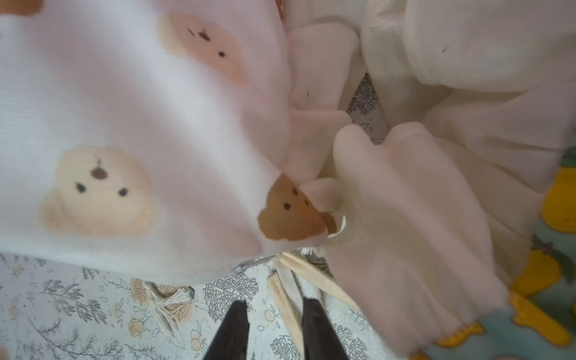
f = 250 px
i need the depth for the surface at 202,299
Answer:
approximately 23.2 cm
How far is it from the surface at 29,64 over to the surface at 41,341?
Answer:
approximately 39.2 cm
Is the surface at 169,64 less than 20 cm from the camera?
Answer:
yes
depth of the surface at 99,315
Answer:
approximately 26.7 cm
